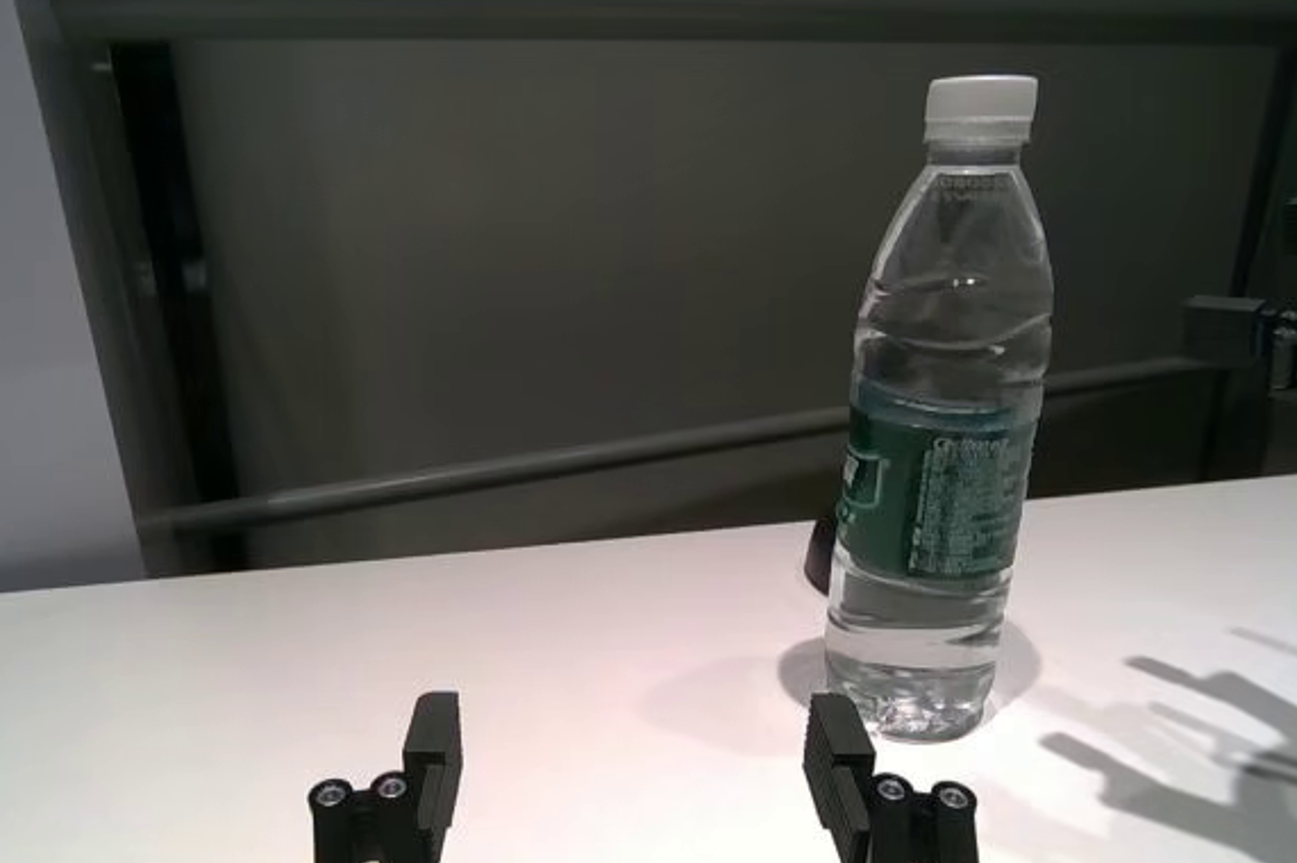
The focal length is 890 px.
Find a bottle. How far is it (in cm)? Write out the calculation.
Pixel: (943, 434)
Edge pixels: (880, 736), (993, 75)
Size in pixels = sqrt((993 - 880)^2 + (736 - 75)^2) = 671 px
True size: about 21.9 cm
Depth = focal length * true size / size in pixels = 890 * 21.9 / 671 = 29.0 cm
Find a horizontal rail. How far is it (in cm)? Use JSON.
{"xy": [550, 468], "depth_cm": 73.5}
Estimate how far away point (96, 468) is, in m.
0.450
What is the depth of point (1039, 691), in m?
0.343
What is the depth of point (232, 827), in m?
0.286
